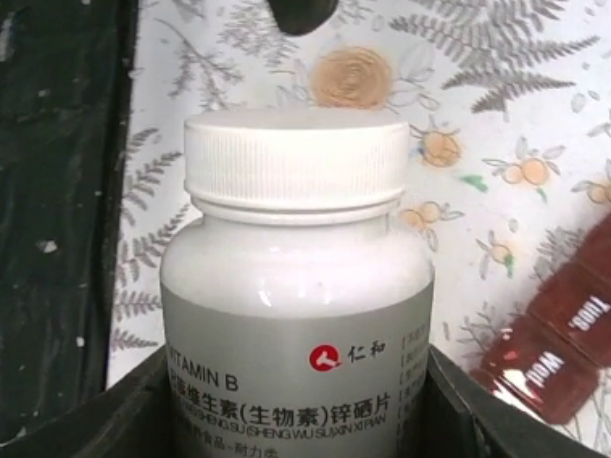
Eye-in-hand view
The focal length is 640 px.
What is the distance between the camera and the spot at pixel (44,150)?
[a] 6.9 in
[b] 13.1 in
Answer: b
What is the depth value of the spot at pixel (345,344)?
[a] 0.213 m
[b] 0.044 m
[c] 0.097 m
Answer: c
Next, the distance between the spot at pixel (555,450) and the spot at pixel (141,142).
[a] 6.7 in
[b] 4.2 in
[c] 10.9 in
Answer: c
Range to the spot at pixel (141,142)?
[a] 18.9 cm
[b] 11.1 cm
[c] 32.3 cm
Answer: c
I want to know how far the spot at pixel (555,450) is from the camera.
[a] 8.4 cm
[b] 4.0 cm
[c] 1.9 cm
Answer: a
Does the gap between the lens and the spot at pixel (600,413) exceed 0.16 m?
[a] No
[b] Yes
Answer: b
